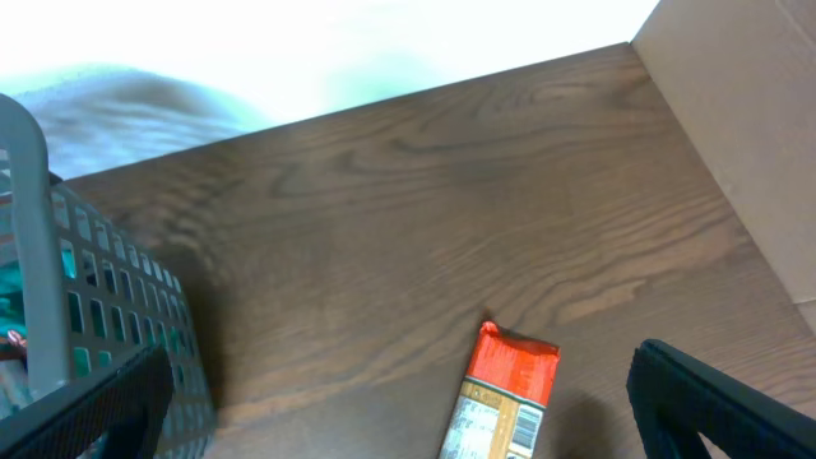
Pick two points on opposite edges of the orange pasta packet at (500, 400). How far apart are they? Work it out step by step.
Actual span ≈ 8.4 cm
Endpoints: (462, 388), (542, 414)
Span in pixels = sqrt((542 - 462)^2 + (414 - 388)^2) = 84 px
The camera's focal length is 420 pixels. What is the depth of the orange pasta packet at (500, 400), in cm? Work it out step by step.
Depth = focal length * actual span / span in pixels = 420 * 8.4 / 84 = 42.0 cm
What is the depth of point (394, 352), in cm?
45.9
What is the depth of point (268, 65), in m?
0.459
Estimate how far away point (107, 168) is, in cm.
53.6
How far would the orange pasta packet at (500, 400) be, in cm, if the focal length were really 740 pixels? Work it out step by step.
Depth = focal length * actual span / span in pixels = 740 * 8.4 / 84 = 74.0 cm
